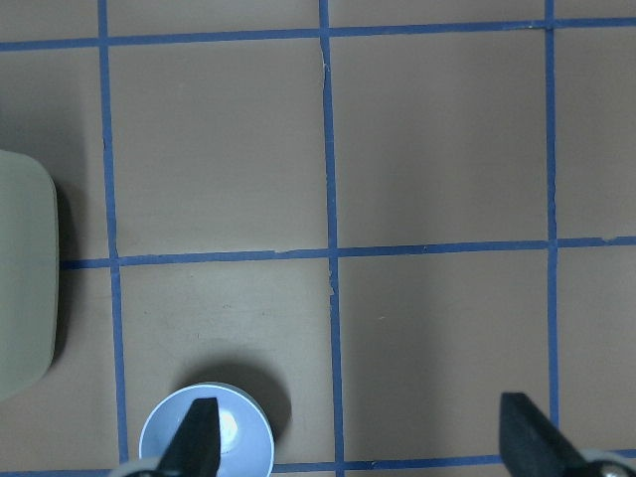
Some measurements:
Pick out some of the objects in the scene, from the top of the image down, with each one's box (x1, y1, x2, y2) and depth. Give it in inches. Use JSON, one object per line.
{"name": "pale green plastic container", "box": [0, 151, 59, 400], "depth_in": 17.6}
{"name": "light blue cup", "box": [139, 383, 274, 477], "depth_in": 20.1}

